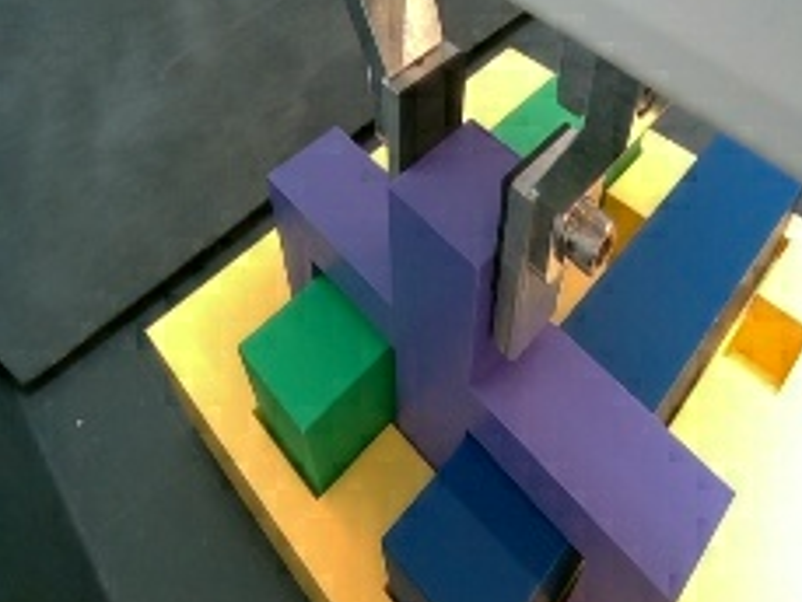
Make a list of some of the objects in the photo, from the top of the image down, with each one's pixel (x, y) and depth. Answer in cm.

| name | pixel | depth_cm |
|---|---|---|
| green block | [530, 124] | 23.3 |
| blue block | [663, 306] | 18.2 |
| green block | [323, 379] | 17.0 |

